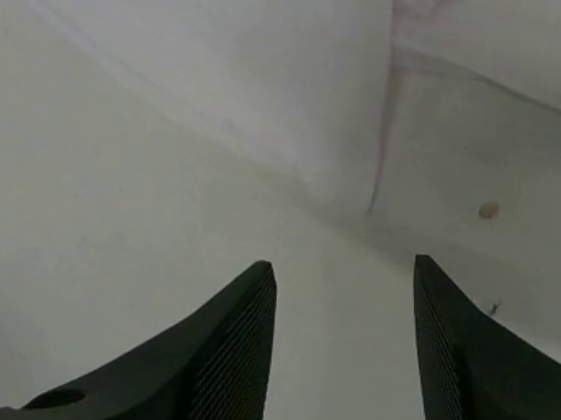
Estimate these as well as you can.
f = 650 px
**Question:** What is the distance between point <380, 268> and point <460, 285>, measured point to point (millimeters)? Tell me briefly.
**Answer:** roughly 24mm

**Question:** Quick sanity check: point <198, 157> more than 160mm out from the camera? Return a boolean.
**Answer:** True

**Question:** I want to know how far point <224, 180> is from the camera. I need it in millimeters. Answer in a sentence.
**Answer:** It's roughly 211mm from the lens.

